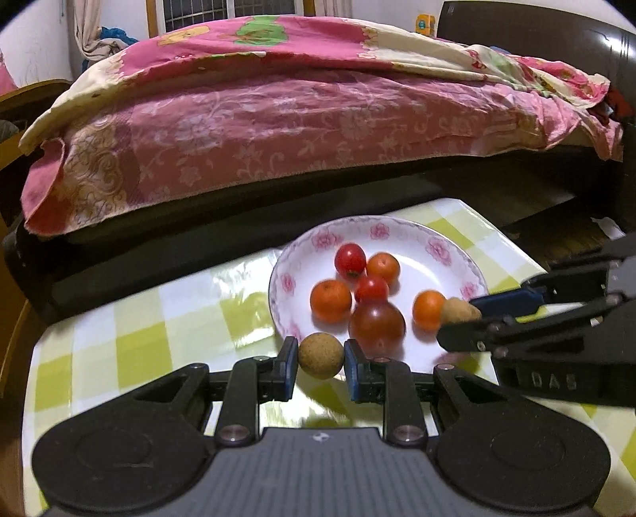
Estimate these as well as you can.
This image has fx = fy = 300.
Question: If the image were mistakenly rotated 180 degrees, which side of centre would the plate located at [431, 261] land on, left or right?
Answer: left

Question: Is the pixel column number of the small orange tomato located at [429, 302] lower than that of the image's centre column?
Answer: no

